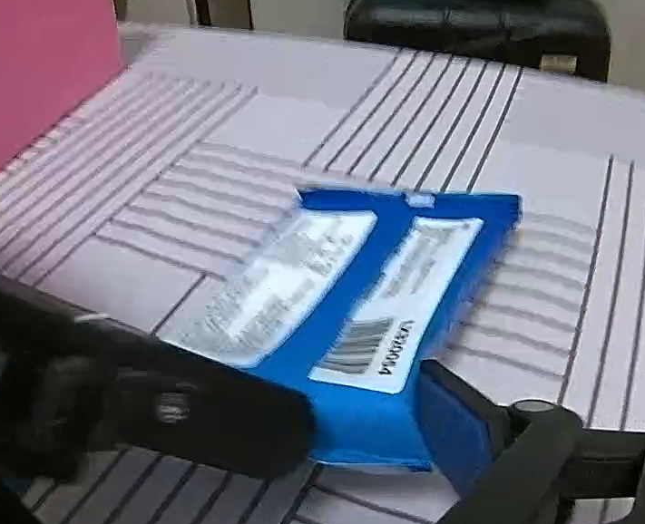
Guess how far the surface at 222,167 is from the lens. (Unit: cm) 29.2 centimetres
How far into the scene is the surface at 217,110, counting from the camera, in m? 0.334 metres
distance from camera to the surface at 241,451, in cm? 11.4 centimetres
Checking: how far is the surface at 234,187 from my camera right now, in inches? 11.0 inches
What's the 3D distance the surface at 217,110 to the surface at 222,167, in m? 0.056 metres
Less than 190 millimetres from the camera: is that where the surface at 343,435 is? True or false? true
